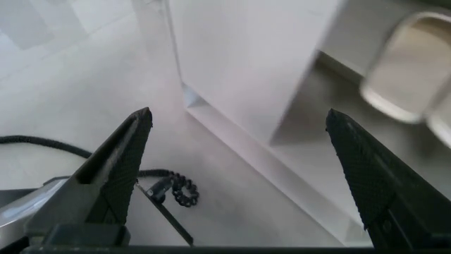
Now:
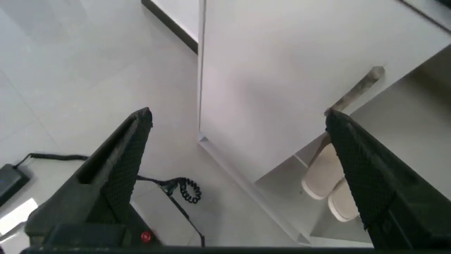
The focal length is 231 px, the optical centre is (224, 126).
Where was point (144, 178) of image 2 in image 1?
hidden
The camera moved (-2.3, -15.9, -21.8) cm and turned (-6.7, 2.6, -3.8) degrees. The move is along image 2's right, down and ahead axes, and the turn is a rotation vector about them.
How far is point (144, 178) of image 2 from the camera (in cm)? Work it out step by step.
Same point in image 1: hidden, so can't triangulate
Depth by eye ≈ 72.7 cm
